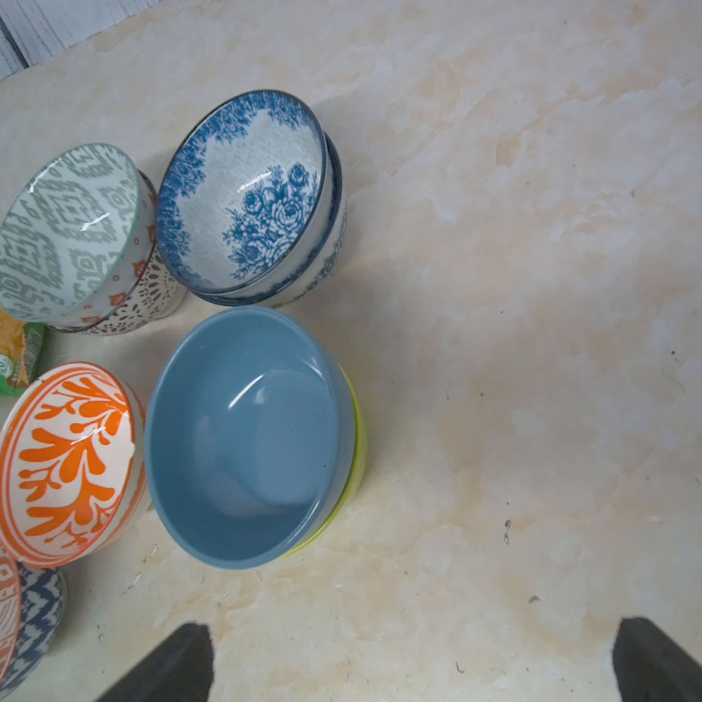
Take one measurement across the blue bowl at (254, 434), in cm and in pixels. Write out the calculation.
True size ≈ 11.1 cm
Opposite edges: (159, 515), (334, 362)
Apparent size = √((334 - 159)² + (515 - 362)²) = 232 px
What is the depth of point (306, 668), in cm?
23.5
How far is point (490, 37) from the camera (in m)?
0.286
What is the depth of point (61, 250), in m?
0.288
